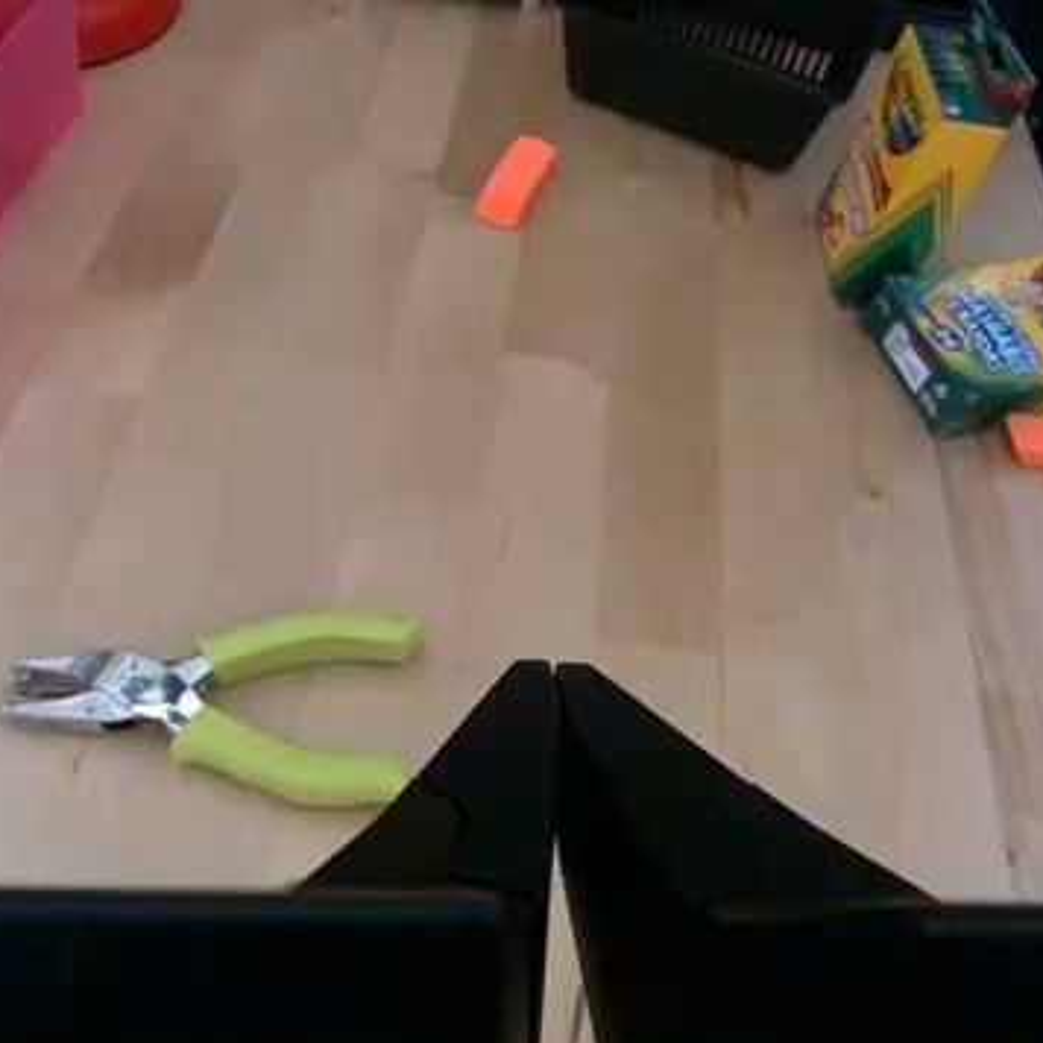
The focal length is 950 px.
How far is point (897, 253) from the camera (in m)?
0.420
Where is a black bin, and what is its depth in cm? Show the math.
Location: (725, 71)
Edge pixels: (569, 84), (854, 84)
Size in the image = 854 − 569 = 285 px
Physical size ≈ 14.6 cm
Depth = focal length × physical size / size in the image = 950 × 14.6 / 285 = 48.7 cm
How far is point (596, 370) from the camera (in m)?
0.410
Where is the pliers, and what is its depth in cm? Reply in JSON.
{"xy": [101, 689], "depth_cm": 30.0}
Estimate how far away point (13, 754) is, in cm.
29.8
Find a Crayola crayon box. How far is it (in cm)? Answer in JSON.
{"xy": [953, 92], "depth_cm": 37.7}
